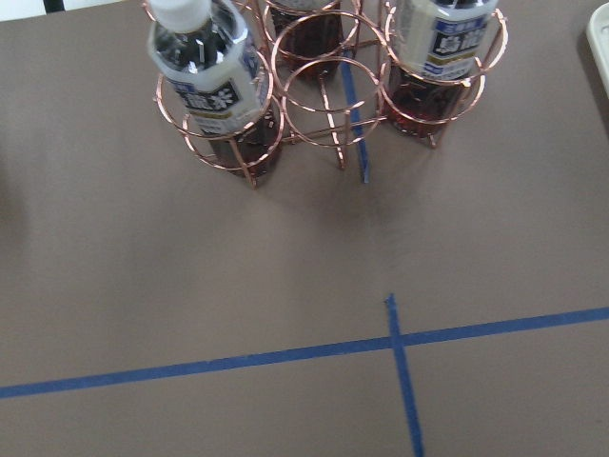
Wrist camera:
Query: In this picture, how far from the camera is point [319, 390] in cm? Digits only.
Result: 37.7
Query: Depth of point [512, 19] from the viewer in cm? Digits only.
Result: 44.9
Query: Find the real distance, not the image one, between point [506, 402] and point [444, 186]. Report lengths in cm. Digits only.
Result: 19.2
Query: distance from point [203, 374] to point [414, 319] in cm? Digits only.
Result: 19.1
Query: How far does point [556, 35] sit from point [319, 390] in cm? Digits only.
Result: 41.4
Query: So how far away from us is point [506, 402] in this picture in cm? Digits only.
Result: 36.1
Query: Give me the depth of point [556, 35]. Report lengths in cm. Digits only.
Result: 44.1
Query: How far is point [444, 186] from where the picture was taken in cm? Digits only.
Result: 41.2
